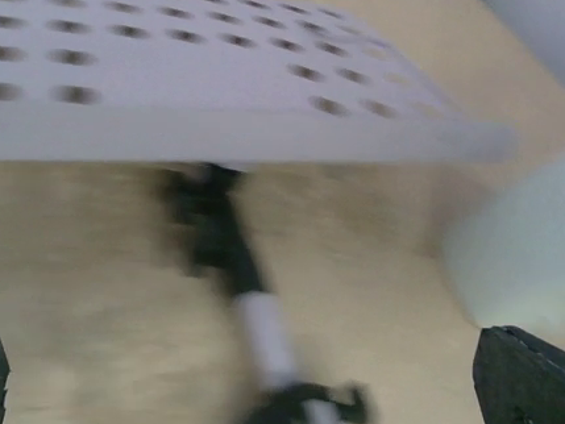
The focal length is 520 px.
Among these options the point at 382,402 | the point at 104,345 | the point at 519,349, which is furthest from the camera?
the point at 382,402

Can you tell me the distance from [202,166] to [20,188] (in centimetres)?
11.3

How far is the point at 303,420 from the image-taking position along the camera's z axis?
0.25 m

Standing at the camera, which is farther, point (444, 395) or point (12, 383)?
point (444, 395)

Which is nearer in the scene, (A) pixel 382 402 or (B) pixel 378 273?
(A) pixel 382 402

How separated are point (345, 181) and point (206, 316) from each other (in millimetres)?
165

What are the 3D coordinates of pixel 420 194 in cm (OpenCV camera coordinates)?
(11.2, -1.5, 43.4)

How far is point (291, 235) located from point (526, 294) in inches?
6.21

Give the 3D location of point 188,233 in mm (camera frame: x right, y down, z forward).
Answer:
(-61, 14, 329)

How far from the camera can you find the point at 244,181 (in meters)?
0.37

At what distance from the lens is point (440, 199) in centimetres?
43.9

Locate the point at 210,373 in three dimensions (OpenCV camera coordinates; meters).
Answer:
(-0.041, 0.089, 0.290)

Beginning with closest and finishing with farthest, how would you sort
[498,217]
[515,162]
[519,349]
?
[519,349] → [498,217] → [515,162]

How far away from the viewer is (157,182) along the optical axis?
343mm

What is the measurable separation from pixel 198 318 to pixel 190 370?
31mm

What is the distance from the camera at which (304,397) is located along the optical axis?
0.830ft

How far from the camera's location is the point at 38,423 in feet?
0.80

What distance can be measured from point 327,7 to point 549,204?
0.31 meters

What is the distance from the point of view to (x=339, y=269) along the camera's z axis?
361mm

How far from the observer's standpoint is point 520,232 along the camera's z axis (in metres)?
0.35

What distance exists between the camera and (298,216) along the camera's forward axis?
373 millimetres

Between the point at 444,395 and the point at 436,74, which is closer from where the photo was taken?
the point at 444,395

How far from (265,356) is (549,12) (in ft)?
2.11
